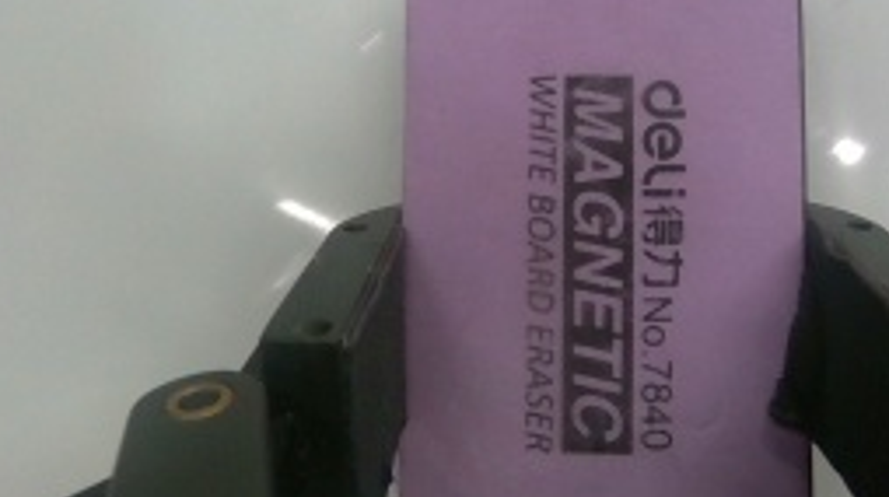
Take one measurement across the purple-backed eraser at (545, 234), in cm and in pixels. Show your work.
Physical size ≈ 4.5 cm
Endpoints: (407, 234), (799, 234)
Apparent size = 799 − 407 = 392 px
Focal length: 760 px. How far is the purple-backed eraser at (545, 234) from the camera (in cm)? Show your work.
Distance from the camera = focal length × physical size ÷ apparent size = 760 × 4.5 ÷ 392 = 8.7 cm
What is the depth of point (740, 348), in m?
0.09
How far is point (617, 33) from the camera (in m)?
0.09
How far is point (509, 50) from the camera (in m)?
0.09
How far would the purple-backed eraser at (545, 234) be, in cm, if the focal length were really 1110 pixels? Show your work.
Distance from the camera = focal length × physical size ÷ apparent size = 1110 × 4.5 ÷ 392 = 12.7 cm
